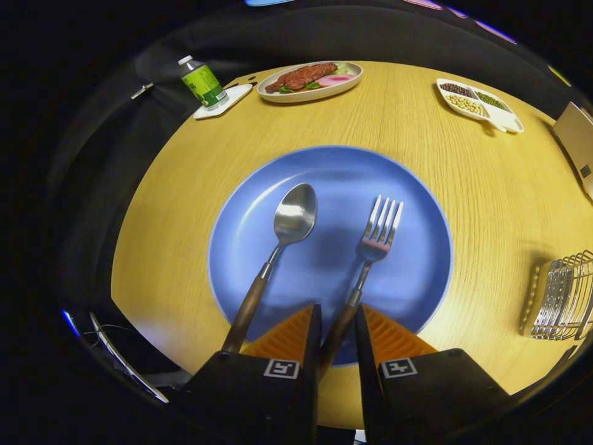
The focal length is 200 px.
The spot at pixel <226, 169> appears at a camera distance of 25.6 centimetres.
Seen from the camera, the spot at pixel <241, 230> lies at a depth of 19.4 centimetres.
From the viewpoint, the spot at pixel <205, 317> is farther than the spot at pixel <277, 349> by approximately 9.6 centimetres.
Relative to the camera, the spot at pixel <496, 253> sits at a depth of 11.2 centimetres.
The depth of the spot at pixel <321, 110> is 26.2 centimetres.
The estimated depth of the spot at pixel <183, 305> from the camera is 19.7 centimetres.
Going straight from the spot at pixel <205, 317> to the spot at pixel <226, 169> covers 21.0 centimetres.
